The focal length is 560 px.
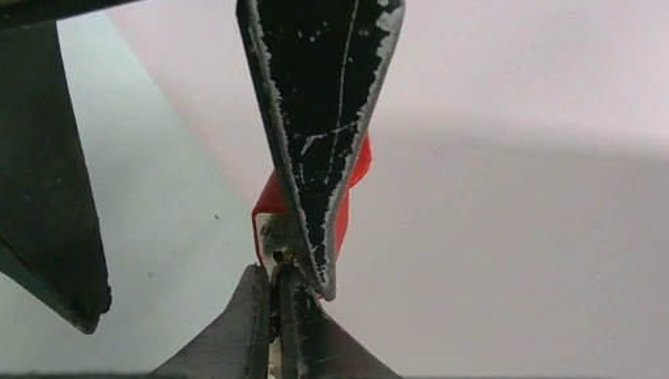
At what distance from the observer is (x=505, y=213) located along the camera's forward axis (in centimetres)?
67.1

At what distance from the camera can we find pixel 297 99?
90 mm

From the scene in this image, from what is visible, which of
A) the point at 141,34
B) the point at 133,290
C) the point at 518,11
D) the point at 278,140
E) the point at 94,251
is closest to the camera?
the point at 278,140

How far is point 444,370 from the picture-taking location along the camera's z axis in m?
0.720

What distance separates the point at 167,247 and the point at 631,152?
0.502 metres

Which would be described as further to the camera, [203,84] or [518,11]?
[203,84]

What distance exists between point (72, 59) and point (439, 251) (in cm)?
46.0

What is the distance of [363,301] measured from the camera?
71.2 centimetres

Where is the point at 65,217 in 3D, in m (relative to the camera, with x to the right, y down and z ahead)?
(-0.063, 0.007, 0.126)

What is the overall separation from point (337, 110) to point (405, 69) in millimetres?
574

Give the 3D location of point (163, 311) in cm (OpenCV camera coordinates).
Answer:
(-14.0, 10.0, 44.5)

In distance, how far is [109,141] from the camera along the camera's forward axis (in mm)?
514

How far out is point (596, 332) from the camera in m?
0.691

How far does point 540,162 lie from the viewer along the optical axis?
25.77 inches

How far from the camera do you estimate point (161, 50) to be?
2.195ft

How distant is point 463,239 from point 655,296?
0.223 metres

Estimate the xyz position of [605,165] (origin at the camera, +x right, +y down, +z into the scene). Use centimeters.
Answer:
(29.5, -2.6, 64.8)

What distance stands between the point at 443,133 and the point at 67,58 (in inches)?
16.17

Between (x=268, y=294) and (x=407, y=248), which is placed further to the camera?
(x=407, y=248)

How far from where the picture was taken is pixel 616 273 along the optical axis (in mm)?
673

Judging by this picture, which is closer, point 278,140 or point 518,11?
point 278,140

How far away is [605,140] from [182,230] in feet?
1.519

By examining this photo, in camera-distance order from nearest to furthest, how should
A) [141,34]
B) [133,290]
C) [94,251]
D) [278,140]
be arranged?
[278,140] < [94,251] < [133,290] < [141,34]
